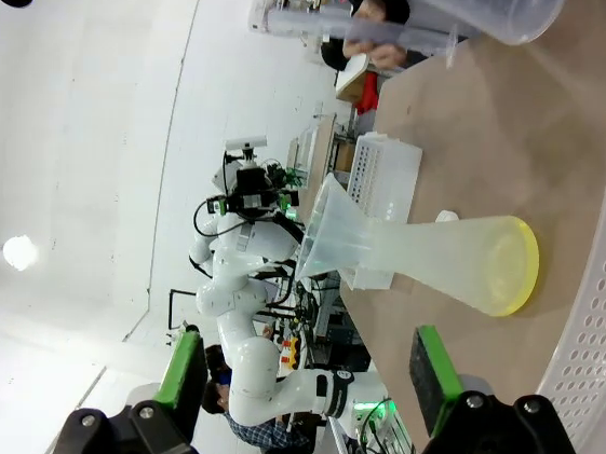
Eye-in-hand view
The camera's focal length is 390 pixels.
Distance of the surface at [214, 434] from the lens, in feet? A rough figure will do. Write numbers in words.
eight feet
Relative to the camera, is the surface at [317, 183] nearer than the surface at [21, 26]?
yes
Check if the surface at [139, 177] is closer to camera than the surface at [36, 395].
no
Which is farther away in this picture, the surface at [55, 422] or the surface at [560, 292]?
the surface at [55, 422]
How far apart, point to point, are the surface at [560, 292] and the surface at [55, 422], in feet? A rough figure will do. Write numbers in words.
twelve feet
What's the spatial distance between the surface at [36, 395] and the surface at [21, 26], in feet? A rough figure will do. Write numbers in words.
fourteen feet
